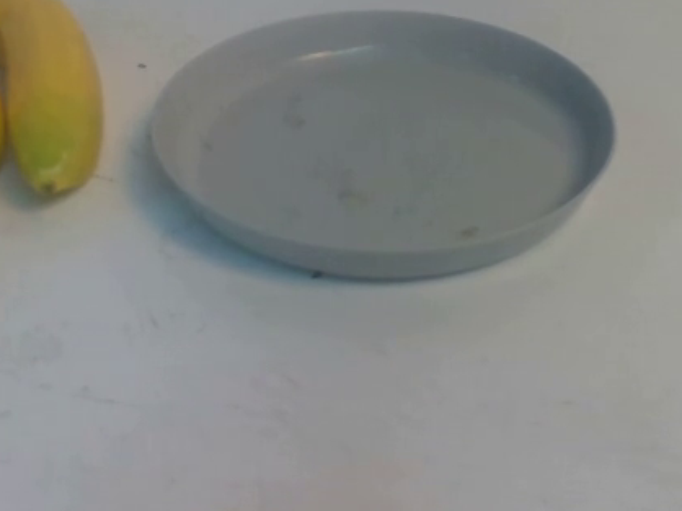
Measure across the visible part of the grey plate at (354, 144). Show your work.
True span: about 18.8 cm
Opposite edges: (154, 145), (611, 145)
Span in the image = 611 - 154 = 457 px
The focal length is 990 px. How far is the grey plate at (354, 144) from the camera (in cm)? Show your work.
Depth = focal length * true span / span in the image = 990 * 18.8 / 457 = 40.7 cm
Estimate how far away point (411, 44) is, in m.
0.484
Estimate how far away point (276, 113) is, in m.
0.444
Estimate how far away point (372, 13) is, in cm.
48.3
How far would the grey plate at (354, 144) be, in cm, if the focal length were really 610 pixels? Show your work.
Depth = focal length * true span / span in the image = 610 * 18.8 / 457 = 25.1 cm
